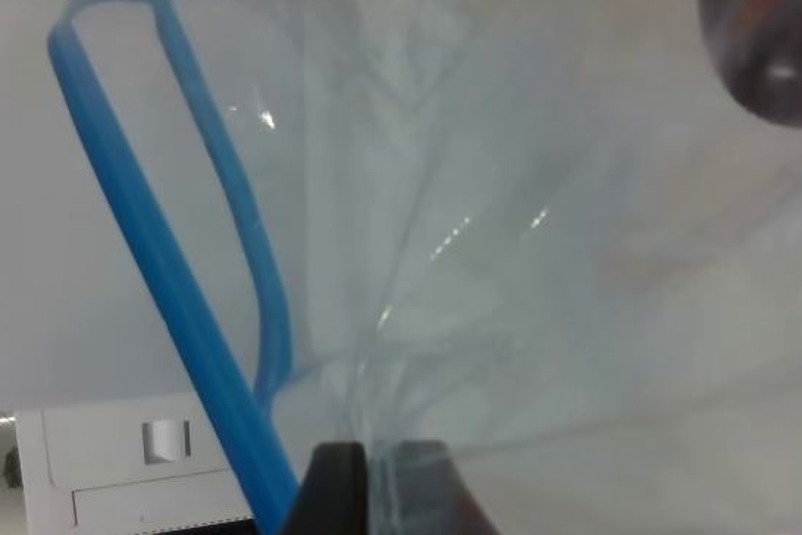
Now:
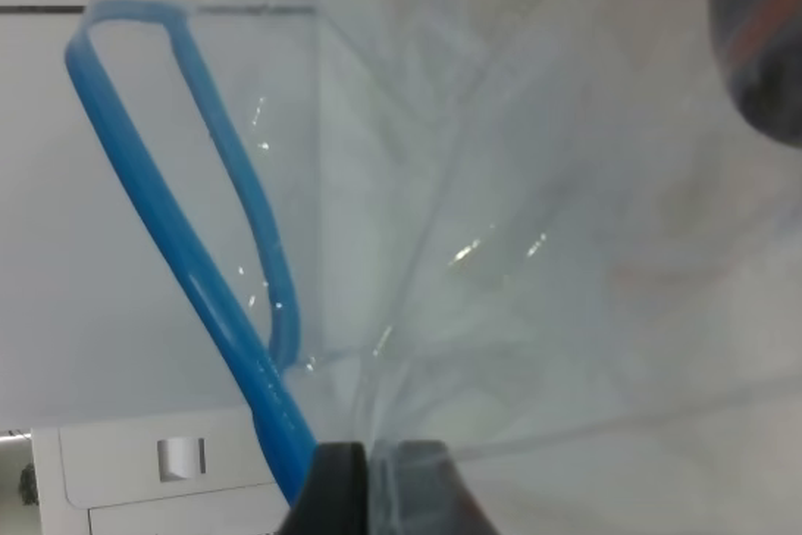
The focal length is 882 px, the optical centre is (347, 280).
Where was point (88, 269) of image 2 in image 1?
[72, 250]
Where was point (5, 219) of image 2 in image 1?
out of view
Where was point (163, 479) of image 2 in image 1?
[148, 462]
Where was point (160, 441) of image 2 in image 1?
[145, 424]
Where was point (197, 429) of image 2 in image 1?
[182, 412]
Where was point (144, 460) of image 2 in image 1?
[129, 443]
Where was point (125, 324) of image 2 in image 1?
[109, 305]
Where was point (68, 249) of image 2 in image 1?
[51, 230]
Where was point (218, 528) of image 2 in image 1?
[203, 510]
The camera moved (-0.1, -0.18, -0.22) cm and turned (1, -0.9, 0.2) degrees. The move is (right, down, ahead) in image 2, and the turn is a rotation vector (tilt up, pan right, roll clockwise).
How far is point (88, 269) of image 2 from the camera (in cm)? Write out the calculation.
Match in image 1: (72, 250)
Lens distortion: small
Corrected for the turn = (72, 250) rotated by (-1, 0.9, -0.2) degrees = (87, 266)
Shift in y = 266 - 269 = -3 px, too small to triangulate
Estimated depth ~ 91.3 cm
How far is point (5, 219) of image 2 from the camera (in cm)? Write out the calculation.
Match in image 1: out of view, so can't triangulate
Estimated depth ~ 87.5 cm
